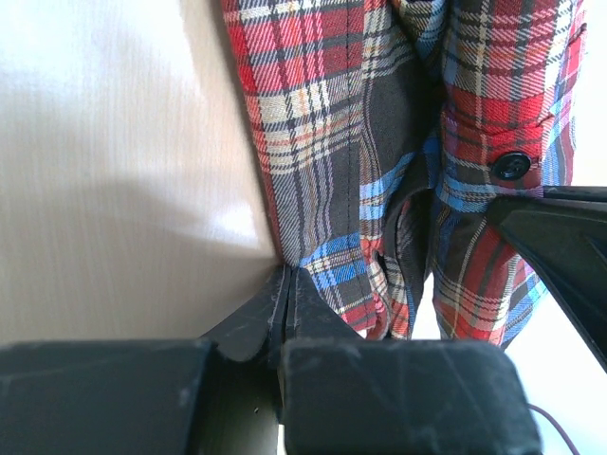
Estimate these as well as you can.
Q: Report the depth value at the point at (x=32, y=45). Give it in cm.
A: 6.9
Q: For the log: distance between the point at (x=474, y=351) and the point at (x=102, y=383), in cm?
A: 3.2
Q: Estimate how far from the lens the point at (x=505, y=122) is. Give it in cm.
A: 12.0
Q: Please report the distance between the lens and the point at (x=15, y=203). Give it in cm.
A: 7.4
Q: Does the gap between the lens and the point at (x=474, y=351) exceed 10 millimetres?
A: yes
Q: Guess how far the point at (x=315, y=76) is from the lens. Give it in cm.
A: 10.0
